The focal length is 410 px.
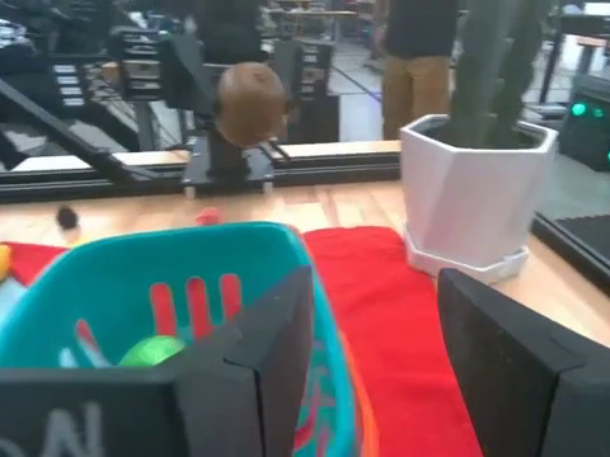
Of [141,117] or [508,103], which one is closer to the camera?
[508,103]

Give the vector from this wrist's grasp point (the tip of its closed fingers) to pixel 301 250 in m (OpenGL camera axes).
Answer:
(-0.020, 0.003, -0.169)

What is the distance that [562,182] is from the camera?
9.410 ft

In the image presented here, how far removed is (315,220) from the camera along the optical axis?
526 millimetres

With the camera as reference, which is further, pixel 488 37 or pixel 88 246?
pixel 488 37

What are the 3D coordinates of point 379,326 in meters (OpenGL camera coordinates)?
(0.064, -0.084, -0.350)

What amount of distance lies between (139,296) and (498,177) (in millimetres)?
307

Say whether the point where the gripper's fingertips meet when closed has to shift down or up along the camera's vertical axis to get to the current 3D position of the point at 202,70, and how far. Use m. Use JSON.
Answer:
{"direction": "up", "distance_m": 0.143}

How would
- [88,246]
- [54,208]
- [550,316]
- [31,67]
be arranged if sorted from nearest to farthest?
[88,246], [550,316], [54,208], [31,67]

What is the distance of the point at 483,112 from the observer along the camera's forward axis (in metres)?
0.349

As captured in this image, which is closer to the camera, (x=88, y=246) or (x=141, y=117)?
(x=88, y=246)

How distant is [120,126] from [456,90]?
71.85 inches

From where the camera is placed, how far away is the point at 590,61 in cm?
340.0

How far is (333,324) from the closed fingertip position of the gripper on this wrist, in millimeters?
108

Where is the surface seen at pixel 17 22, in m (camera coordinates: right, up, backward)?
(-1.175, 0.846, -1.762)

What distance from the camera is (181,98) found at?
35.0 centimetres

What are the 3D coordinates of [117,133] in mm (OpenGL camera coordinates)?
(-833, 423, -1898)

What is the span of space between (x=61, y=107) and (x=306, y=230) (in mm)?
1762

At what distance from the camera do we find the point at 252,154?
25.72 inches

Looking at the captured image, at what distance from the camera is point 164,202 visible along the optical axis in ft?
1.904

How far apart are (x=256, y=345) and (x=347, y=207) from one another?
1.617ft

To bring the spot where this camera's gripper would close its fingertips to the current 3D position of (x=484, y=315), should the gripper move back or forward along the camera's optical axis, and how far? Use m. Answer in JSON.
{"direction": "back", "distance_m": 0.029}

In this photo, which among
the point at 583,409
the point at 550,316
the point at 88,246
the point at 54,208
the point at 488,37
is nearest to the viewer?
the point at 583,409

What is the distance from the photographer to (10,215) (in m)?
0.555

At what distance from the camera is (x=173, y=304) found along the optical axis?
33.9cm

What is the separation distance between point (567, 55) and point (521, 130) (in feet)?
13.655

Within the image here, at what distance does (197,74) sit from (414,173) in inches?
8.25
